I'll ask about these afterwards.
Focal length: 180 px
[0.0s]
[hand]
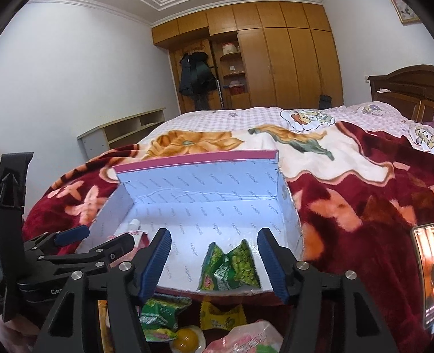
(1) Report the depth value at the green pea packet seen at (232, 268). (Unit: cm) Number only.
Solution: 14.9
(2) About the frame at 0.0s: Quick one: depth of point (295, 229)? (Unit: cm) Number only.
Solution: 16.5
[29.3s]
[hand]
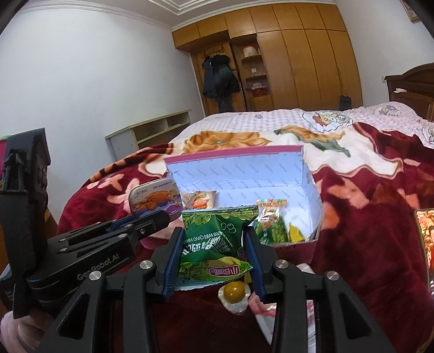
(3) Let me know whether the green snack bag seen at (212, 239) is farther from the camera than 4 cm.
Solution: Yep.
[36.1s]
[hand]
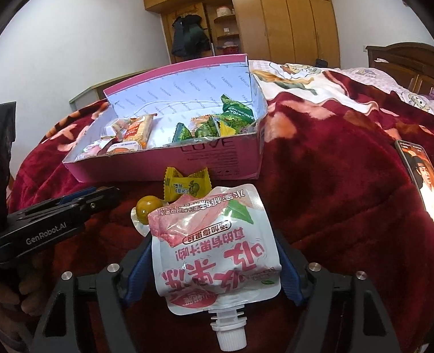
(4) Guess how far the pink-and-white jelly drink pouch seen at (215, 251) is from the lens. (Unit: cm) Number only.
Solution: 8.1
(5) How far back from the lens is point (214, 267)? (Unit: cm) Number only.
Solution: 7.6
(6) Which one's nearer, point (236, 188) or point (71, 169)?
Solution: point (236, 188)
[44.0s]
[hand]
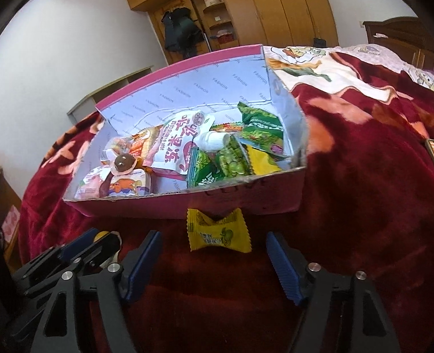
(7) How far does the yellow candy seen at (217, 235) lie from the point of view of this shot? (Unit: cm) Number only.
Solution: 11.6
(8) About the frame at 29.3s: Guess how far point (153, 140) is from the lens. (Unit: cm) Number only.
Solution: 170.5
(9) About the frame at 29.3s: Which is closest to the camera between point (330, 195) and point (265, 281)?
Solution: point (265, 281)
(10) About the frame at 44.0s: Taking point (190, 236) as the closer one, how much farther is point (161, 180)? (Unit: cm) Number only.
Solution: 6.3
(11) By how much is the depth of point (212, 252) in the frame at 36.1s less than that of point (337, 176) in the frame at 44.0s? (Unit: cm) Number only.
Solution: 3.9
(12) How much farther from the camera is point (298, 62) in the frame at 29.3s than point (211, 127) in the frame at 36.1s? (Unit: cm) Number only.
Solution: 193.2
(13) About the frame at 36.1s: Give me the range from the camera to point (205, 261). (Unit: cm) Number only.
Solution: 7.8
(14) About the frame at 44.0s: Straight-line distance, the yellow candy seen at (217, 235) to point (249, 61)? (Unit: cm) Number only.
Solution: 19.2
